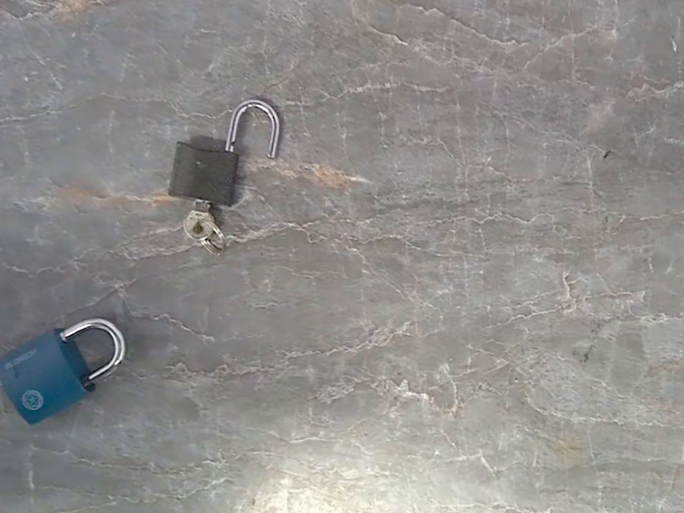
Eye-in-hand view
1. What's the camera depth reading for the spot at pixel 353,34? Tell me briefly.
Roughly 34.2 cm.
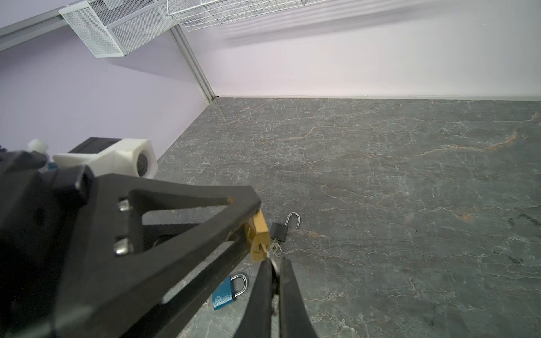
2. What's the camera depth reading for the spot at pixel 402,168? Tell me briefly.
Roughly 38.6 cm.
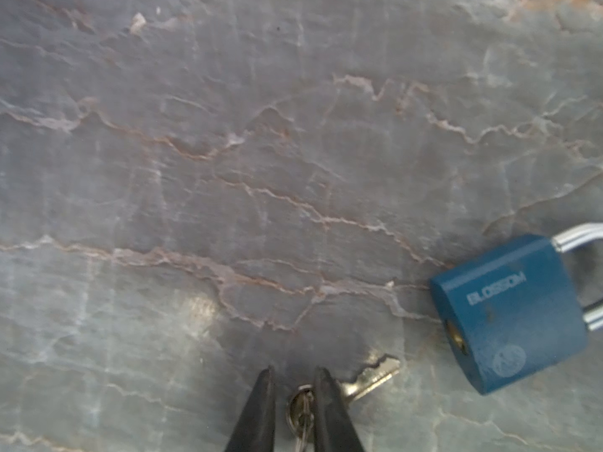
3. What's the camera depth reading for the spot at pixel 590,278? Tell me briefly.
Roughly 10.0 cm.
